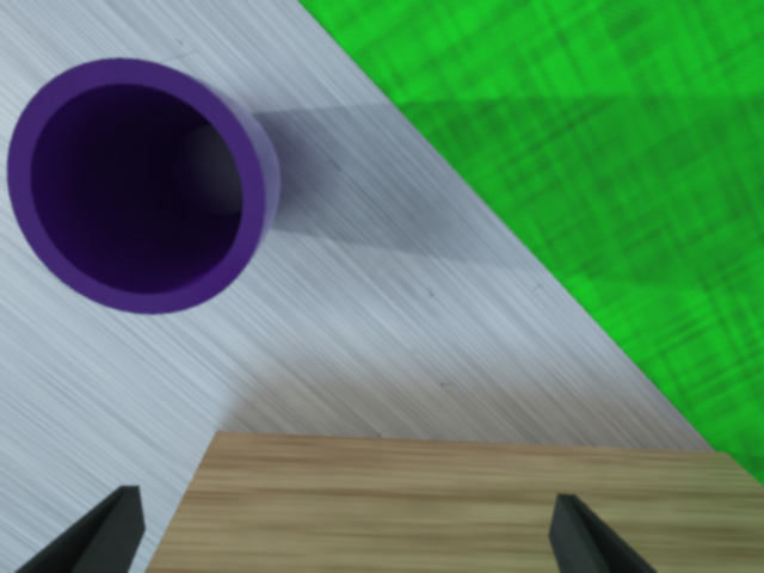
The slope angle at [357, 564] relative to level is 90 degrees.
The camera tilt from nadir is 16 degrees.
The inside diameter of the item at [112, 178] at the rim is 3.9 centimetres.
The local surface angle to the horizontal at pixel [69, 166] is 87 degrees.
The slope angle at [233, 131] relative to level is 0 degrees.
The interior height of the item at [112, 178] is 5.7 centimetres.
